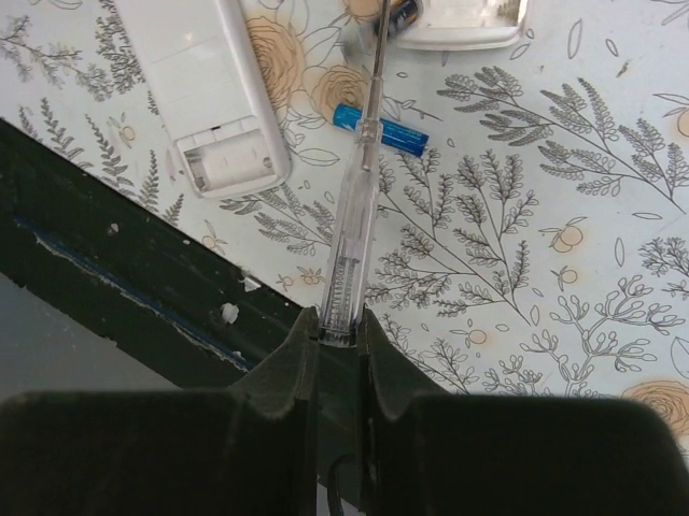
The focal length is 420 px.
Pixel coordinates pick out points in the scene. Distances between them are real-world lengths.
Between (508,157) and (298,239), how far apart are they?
0.366 ft

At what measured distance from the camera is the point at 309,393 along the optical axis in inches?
3.09

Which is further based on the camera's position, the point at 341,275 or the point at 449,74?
the point at 449,74

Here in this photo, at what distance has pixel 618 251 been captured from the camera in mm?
186

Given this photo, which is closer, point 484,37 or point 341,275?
point 341,275

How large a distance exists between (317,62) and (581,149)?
120 millimetres

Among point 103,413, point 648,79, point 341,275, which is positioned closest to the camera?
point 103,413

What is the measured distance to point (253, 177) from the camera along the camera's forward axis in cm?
21.6

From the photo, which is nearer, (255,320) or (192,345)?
(255,320)

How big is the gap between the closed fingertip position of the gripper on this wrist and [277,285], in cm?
10.4

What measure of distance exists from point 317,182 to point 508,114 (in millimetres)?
93

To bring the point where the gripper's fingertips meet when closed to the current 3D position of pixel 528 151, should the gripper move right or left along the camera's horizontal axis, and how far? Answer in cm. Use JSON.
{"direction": "right", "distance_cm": 8.0}

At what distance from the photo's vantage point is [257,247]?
0.238 metres

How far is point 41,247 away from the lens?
0.289 meters

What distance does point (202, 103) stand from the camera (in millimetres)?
193

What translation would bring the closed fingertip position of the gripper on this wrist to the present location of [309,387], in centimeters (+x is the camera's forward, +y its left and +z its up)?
(-6.8, 0.5, -0.5)

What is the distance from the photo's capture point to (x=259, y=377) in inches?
3.36

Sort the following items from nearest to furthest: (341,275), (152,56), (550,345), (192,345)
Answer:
(341,275), (152,56), (550,345), (192,345)

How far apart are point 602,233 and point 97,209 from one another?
0.925 ft

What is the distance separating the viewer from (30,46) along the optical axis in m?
0.226

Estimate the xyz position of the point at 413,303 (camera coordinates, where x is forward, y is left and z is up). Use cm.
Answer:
(22.6, -3.7, -2.2)

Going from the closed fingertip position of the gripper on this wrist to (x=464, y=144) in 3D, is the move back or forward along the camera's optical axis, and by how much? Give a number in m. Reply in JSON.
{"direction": "forward", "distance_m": 0.036}

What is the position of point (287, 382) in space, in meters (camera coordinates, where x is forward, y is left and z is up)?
(0.082, 0.011, -0.023)

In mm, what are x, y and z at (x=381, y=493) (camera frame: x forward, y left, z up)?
(65, -6, -36)

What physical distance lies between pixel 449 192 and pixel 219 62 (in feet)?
0.386

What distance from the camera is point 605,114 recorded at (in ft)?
0.545

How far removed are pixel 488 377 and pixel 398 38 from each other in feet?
0.580
